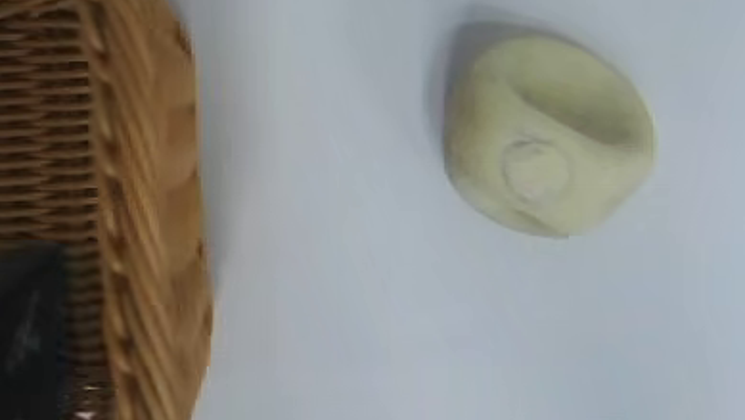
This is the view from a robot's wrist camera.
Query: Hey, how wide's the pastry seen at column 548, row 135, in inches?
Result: 2.5 inches
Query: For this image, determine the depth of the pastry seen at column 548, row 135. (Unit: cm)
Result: 26.9 centimetres
